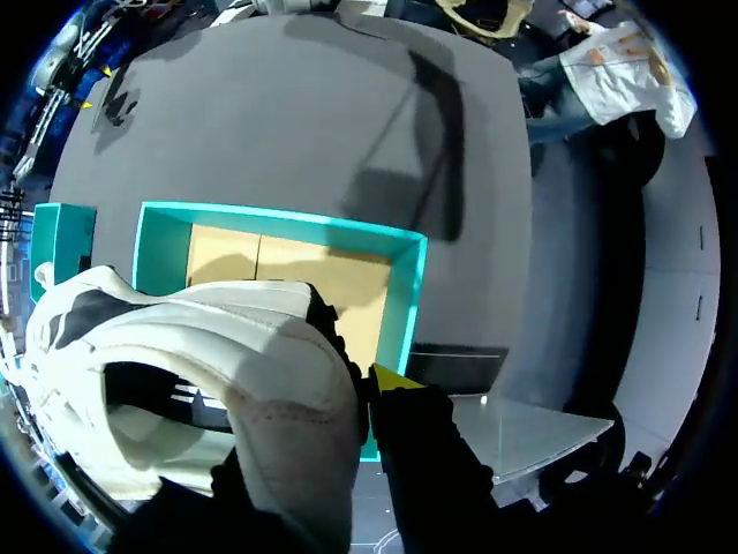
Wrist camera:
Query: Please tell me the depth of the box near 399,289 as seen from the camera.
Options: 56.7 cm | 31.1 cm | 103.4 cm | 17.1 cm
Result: 31.1 cm
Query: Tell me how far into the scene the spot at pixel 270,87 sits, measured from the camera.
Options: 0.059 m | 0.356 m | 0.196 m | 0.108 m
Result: 0.356 m
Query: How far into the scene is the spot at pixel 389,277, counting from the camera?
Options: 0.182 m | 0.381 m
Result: 0.381 m
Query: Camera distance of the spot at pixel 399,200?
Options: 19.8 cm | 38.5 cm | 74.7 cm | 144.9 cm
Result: 38.5 cm
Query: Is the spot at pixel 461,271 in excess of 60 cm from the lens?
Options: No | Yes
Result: No
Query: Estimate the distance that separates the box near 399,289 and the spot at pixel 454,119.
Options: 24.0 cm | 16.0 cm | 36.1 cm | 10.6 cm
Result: 36.1 cm
